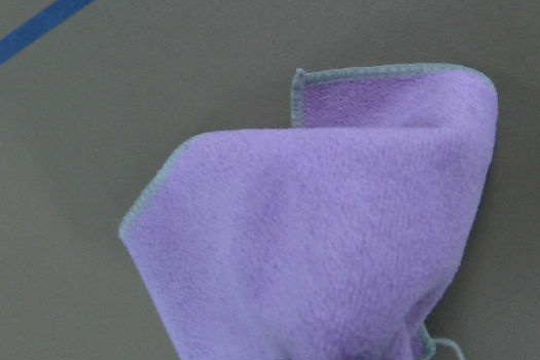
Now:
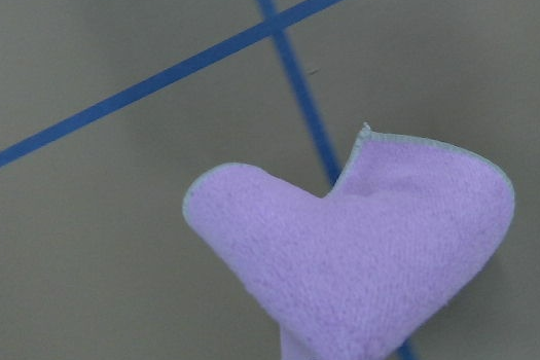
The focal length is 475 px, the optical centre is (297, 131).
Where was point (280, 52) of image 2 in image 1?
out of view
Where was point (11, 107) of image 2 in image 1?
out of view
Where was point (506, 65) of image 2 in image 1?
out of view
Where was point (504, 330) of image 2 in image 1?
out of view
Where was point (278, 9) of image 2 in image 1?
out of view
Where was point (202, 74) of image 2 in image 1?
out of view
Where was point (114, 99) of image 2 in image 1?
out of view
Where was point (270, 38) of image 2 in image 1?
out of view
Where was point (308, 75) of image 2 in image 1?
out of view
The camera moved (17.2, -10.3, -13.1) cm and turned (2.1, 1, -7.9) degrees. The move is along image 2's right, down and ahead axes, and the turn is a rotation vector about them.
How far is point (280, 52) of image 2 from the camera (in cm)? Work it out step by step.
Match in image 1: out of view, so can't triangulate
Estimated depth ~ 31.0 cm
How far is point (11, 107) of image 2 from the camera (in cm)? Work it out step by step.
Match in image 1: out of view, so can't triangulate
Estimated depth ~ 34.0 cm
